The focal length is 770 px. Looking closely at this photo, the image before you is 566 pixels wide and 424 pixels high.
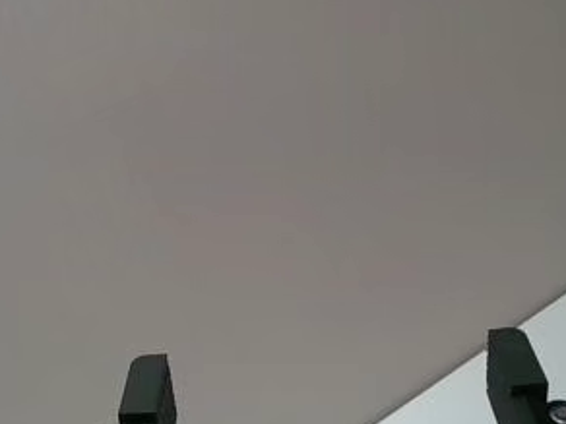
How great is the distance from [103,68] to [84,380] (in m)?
0.134

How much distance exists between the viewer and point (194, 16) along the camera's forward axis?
325 mm

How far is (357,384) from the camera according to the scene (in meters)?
0.407

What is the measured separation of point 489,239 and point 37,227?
24.3cm

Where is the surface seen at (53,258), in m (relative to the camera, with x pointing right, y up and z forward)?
(-0.095, -0.018, 0.323)

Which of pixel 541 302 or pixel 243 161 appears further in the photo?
pixel 541 302

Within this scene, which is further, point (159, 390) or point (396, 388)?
point (396, 388)

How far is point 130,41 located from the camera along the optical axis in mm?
316

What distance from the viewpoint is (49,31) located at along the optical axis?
301 mm

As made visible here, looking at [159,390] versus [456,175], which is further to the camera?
[456,175]

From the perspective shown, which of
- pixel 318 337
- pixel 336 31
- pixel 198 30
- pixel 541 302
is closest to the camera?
pixel 198 30

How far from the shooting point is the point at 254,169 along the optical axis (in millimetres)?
355

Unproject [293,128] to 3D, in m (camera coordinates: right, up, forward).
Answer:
(0.005, 0.040, 0.359)

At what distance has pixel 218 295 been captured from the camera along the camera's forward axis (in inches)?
14.21

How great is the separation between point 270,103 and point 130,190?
0.245 feet

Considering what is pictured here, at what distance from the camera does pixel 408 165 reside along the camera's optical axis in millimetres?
393

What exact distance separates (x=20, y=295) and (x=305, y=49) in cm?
16.4

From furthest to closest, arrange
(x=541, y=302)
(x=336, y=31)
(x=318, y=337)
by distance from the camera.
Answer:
(x=541, y=302), (x=318, y=337), (x=336, y=31)

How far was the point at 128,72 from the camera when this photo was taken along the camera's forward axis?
0.319 m

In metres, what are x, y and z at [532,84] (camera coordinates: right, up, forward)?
(0.139, 0.071, 0.418)

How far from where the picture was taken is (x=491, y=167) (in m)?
0.418

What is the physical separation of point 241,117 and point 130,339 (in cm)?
11.0

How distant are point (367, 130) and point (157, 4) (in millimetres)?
122
